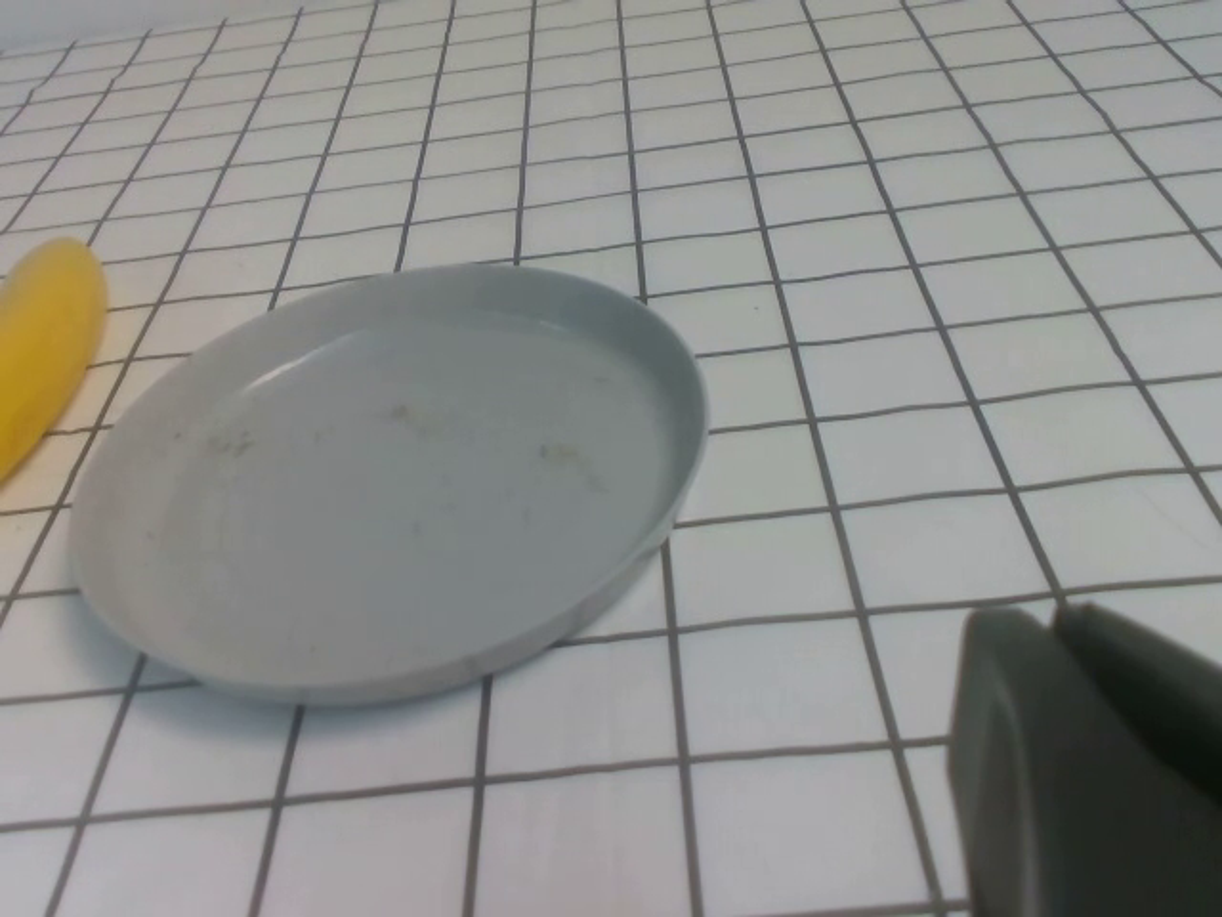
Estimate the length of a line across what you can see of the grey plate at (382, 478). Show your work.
True size ≈ 18.8 cm
Opposite edges: (69, 559), (706, 418)
Size in pixels = √((706 − 69)² + (559 − 418)²) = 652 px
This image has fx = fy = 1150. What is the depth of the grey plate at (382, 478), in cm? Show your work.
Depth = focal length × true size / size in pixels = 1150 × 18.8 / 652 = 33.2 cm
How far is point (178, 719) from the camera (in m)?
0.304
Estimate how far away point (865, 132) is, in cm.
48.7
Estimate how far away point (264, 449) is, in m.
0.382
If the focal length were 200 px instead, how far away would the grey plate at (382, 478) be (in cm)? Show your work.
Depth = focal length × true size / size in pixels = 200 × 18.8 / 652 = 5.8 cm
